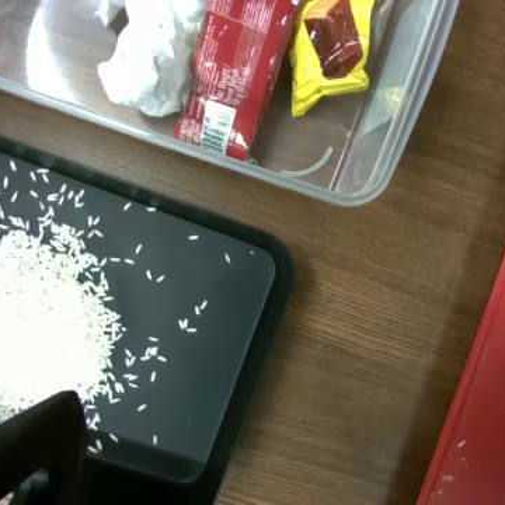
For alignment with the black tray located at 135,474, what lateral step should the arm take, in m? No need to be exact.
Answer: Left by 0.11 m.
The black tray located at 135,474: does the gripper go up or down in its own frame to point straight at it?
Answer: Down.
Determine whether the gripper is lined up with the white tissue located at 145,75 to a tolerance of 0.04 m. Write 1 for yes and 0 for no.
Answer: 0
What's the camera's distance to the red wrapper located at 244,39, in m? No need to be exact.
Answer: 0.25 m.
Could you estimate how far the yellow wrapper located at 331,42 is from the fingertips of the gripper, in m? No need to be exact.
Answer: 0.23 m.
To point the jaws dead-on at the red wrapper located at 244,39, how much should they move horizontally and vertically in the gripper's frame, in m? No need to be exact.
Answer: Left by 0.04 m, up by 0.07 m.
